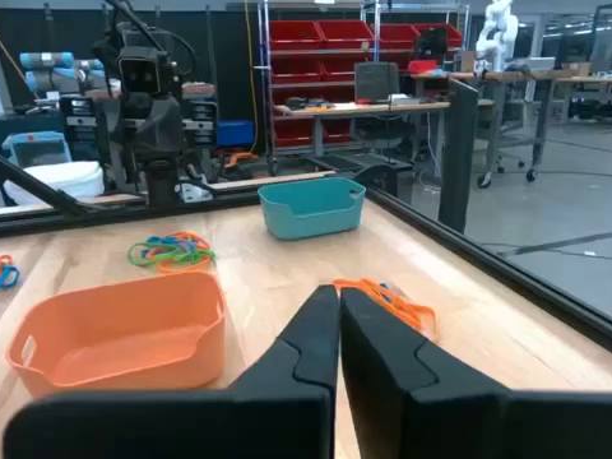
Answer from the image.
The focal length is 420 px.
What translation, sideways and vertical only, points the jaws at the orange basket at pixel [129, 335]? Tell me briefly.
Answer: Go 16.9 centimetres left and 16.9 centimetres down.
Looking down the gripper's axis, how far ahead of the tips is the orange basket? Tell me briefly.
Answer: 22.9 centimetres or so.
